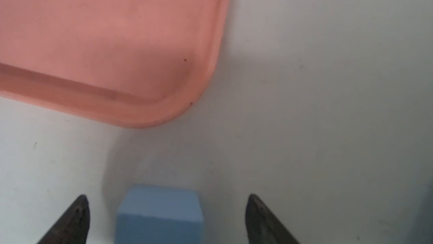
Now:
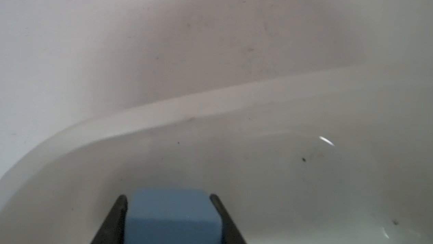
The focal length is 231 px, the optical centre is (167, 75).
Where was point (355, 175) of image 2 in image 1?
out of view
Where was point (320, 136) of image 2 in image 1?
out of view
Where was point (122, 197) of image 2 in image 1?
on the gripper
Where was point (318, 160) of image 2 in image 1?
out of view
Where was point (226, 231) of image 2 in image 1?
on the gripper
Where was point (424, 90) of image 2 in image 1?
out of view
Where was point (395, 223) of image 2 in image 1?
out of view
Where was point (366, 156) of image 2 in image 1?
out of view
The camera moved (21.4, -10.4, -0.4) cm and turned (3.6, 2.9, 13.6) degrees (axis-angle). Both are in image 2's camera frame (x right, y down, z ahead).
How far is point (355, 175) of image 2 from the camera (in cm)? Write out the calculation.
In image 1: out of view, so can't triangulate
Estimated depth ≈ 11.3 cm
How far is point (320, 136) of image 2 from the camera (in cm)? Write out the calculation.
In image 1: out of view, so can't triangulate
Estimated depth ≈ 11.7 cm
